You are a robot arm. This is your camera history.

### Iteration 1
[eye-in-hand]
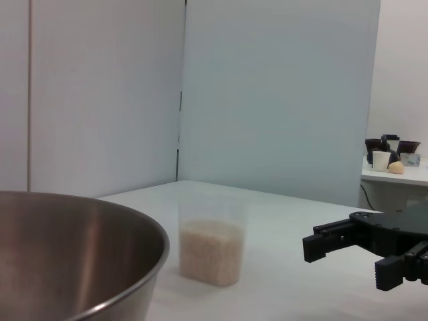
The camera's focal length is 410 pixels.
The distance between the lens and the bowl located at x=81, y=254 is 13 inches.
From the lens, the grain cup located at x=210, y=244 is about 15 inches away.
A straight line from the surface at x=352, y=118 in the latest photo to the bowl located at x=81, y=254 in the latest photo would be 25 inches long.

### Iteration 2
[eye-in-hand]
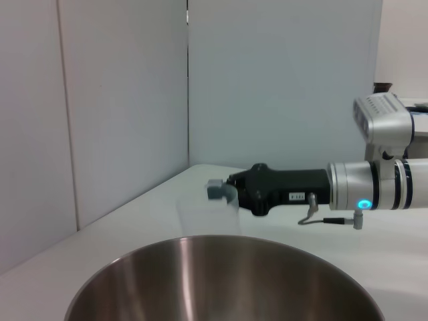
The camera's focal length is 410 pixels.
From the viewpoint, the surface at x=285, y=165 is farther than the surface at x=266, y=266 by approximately 21 inches.
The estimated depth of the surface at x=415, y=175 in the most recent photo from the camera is 18 inches.
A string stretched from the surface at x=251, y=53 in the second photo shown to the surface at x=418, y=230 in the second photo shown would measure 19 inches.
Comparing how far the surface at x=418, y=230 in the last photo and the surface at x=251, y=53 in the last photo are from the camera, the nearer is the surface at x=418, y=230 in the last photo.
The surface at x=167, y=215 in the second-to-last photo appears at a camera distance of 24 inches.
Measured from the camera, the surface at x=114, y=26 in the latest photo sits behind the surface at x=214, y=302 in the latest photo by 10 inches.
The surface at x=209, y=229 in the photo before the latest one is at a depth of 14 inches.
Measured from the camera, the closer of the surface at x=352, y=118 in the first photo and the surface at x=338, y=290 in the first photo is the surface at x=338, y=290 in the first photo.
